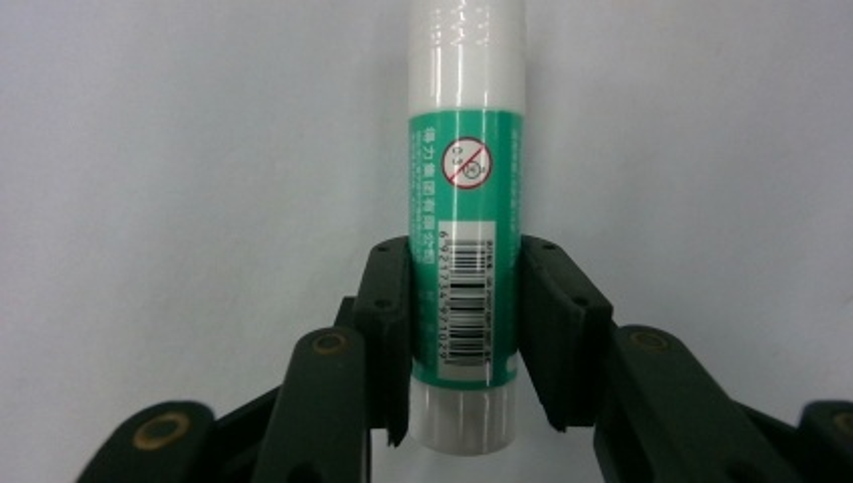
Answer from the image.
Q1. What's the camera's distance to the green label seen at (x=463, y=141)?
A. 7.7 cm
B. 13.4 cm
A1. A. 7.7 cm

Q2. the green label seen at (x=463, y=141), width
A. 2.0 cm
B. 0.5 cm
C. 4.1 cm
D. 0.9 cm
A2. A. 2.0 cm

Q3. Could you estimate how far the glue stick seen at (x=465, y=41) is from the camera?
A. 7.6 cm
B. 19.1 cm
C. 30.2 cm
D. 12.1 cm
A3. A. 7.6 cm

Q4. Guess the length of the green label seen at (x=463, y=141).
A. 18.8 cm
B. 5.1 cm
C. 9.7 cm
D. 2.6 cm
A4. B. 5.1 cm

